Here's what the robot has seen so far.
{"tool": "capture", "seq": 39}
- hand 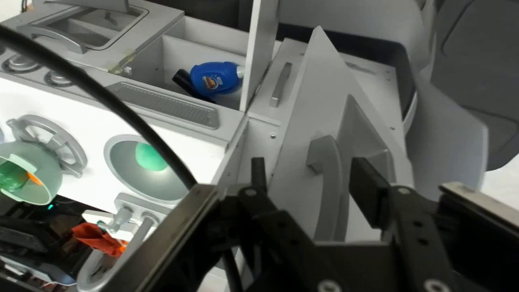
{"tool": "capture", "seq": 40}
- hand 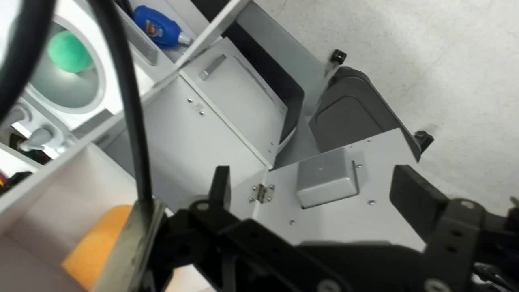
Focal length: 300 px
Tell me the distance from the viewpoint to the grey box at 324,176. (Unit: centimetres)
42.2 centimetres.
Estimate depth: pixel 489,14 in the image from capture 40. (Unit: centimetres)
106.5 centimetres.
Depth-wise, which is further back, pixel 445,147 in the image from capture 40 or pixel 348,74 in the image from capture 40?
Pixel 445,147 in the image from capture 40.
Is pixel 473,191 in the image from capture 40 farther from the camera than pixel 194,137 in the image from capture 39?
Yes.
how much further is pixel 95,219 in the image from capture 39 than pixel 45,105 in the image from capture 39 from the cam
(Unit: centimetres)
90.4 centimetres.
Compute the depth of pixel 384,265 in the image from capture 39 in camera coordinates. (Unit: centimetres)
8.7 centimetres.
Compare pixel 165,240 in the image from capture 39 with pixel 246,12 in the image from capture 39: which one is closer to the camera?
Pixel 165,240 in the image from capture 39.
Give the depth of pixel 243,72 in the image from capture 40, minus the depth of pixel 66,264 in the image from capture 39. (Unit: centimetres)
-120.9 centimetres.
